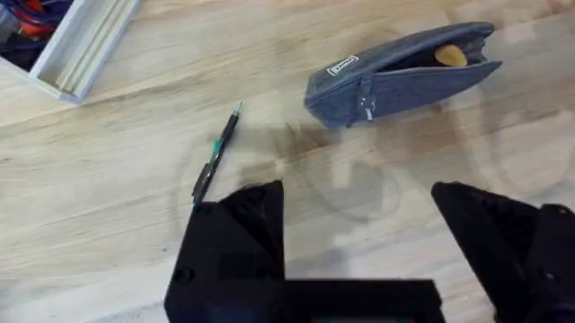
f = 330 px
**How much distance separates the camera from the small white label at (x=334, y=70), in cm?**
40.2

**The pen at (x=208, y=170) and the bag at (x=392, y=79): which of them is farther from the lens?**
pen

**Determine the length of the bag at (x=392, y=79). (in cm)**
23.8

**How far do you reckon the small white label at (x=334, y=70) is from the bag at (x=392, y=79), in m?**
0.075

